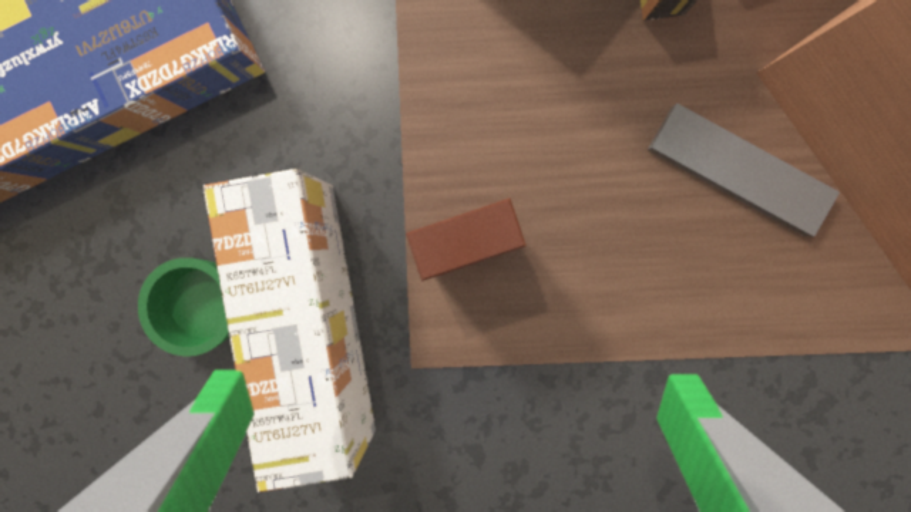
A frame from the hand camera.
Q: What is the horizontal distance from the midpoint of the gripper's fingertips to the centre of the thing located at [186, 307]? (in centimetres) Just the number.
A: 11
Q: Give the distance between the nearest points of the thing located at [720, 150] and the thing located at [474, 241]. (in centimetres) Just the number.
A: 7
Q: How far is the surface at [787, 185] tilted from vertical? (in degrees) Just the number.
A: 90
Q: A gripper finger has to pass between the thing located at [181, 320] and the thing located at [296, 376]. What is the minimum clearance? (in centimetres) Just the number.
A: 1
